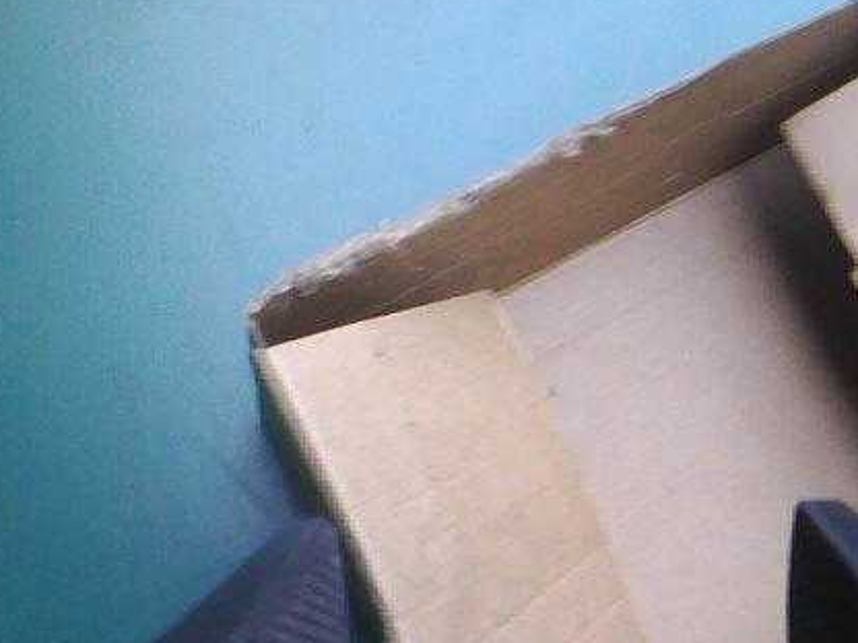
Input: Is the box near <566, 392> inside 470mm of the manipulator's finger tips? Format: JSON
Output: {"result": true}
